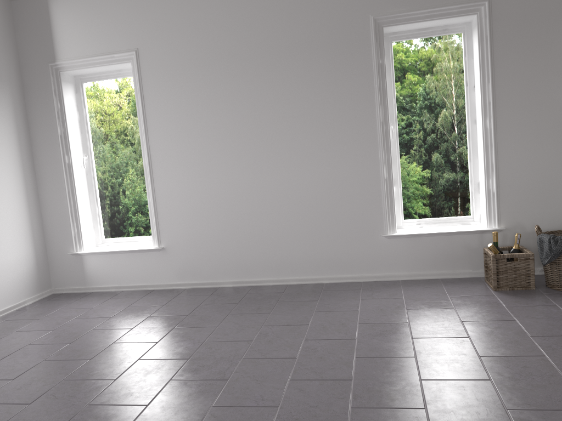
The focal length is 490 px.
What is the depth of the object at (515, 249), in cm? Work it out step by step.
Endpoints: (520, 234), (510, 262)
Real span ≈ 21.9 cm
Span in the image = √((520 - 510)² + (262 - 234)²) = 30 px
Distance = focal length · real span / span in the image = 490 · 21.9 / 30 = 357.7 cm
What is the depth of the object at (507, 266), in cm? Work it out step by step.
Endpoints: (484, 268), (530, 268)
Real span ≈ 32.8 cm
Span in the image = 530 - 484 = 46 px
Distance = focal length · real span / span in the image = 490 · 32.8 / 46 = 349.4 cm
